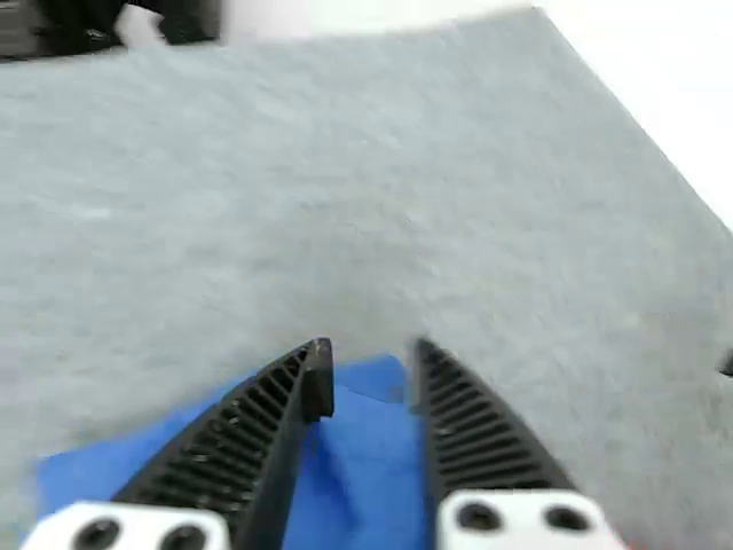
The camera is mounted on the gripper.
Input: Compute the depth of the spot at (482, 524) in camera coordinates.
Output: About 8 centimeters.
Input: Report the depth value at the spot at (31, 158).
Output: About 28 centimeters.
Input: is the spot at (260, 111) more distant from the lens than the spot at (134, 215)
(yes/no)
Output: Yes.
